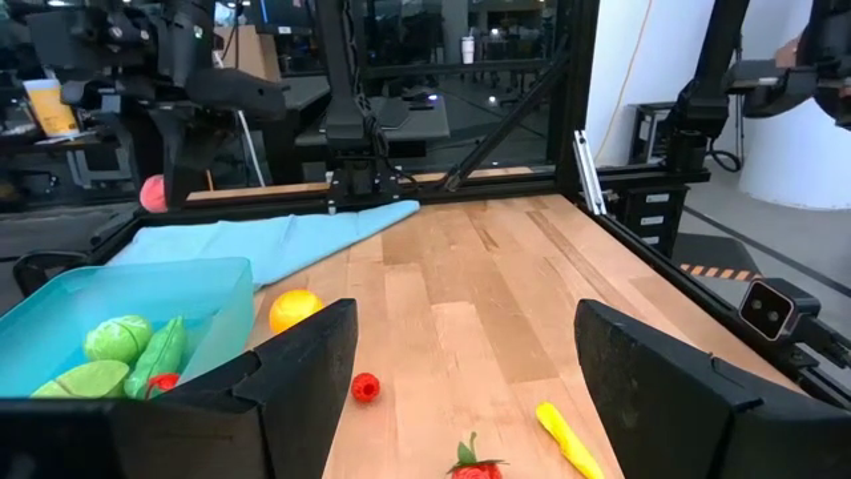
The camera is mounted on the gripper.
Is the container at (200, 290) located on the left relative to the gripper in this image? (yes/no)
Yes
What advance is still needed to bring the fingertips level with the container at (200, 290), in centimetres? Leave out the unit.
30.9
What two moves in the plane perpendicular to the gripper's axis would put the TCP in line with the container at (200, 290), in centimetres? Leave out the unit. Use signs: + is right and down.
[-25.3, 14.4]
